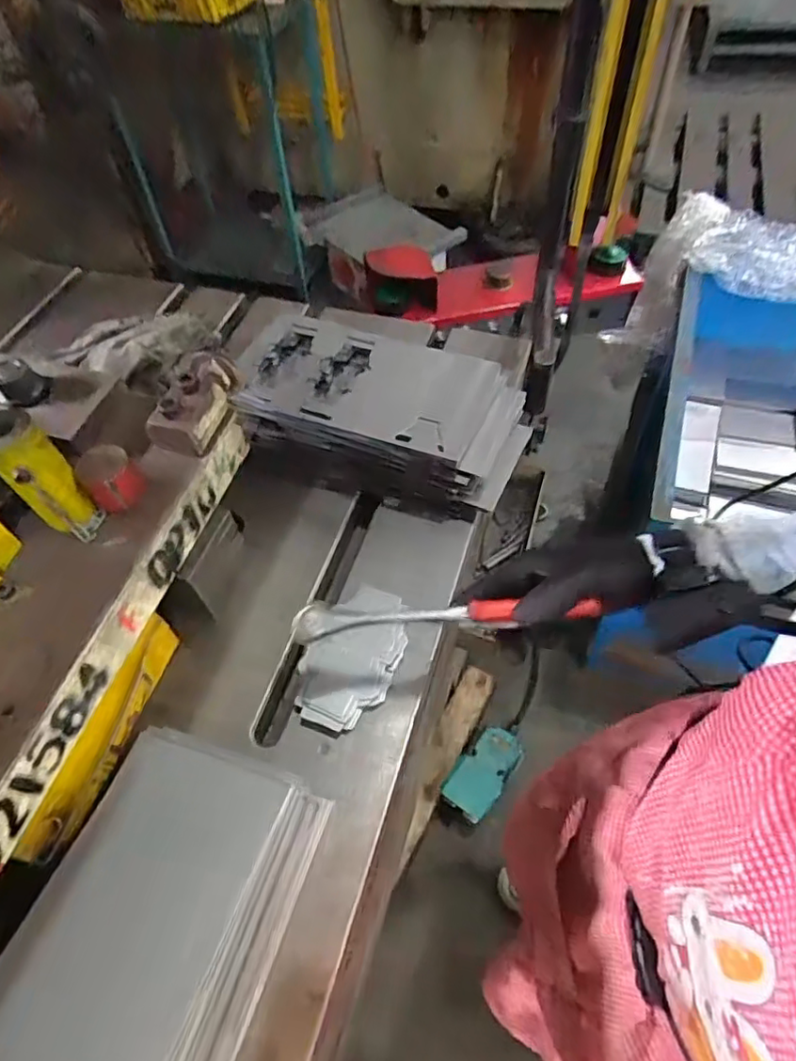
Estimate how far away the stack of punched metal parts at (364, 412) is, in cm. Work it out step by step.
Opposite edges: (237, 369), (528, 440)
Physical size ≈ 32.0 cm
Size in pixels = √((528 - 237)² + (440 - 369)²) = 300 px
Focal length ≈ 590 px
Depth = focal length · physical size / size in pixels = 590 · 32.0 / 300 = 62.9 cm
